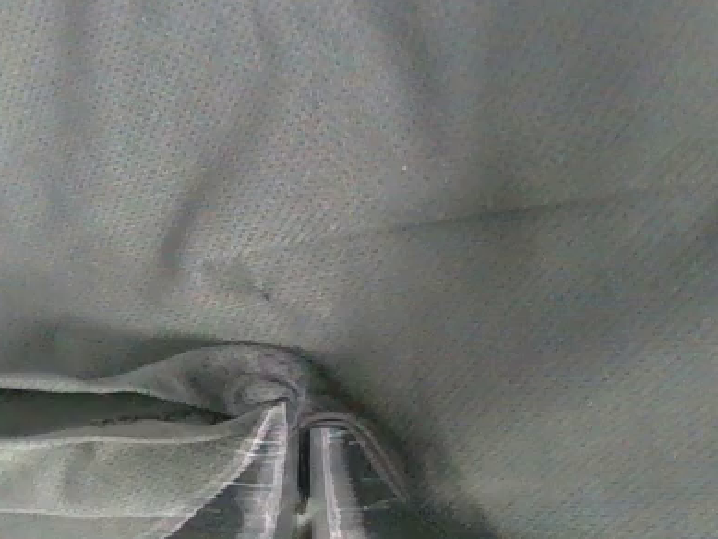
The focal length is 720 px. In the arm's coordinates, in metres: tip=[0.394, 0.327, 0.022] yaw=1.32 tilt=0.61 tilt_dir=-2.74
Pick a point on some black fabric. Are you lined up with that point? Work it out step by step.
Black fabric: at (538, 155)
Where the gripper would land, going straight down: (306, 425)
Error right in the image ~ 0.039 m
Error up in the image ~ 0.056 m
Image right, in the arm's axes = (cos(yaw), sin(yaw)) = (cos(1.32), sin(1.32)) = (0.248, 0.969)
Image up, in the arm's axes = (-sin(yaw), cos(yaw)) = (-0.969, 0.248)
Move = error right * image right + error up * image up = 0.039 * (0.248, 0.969) + 0.056 * (-0.969, 0.248) = (-0.045, 0.052) m
Goal = tip + move = (0.394, 0.327) + (-0.045, 0.052) = (0.349, 0.379) m
Distance to move = sqrt((-0.045)**2 + 0.052**2) = 0.069 m
Lined up (within 0.02 m)? 0.069 >= 0.02, so no
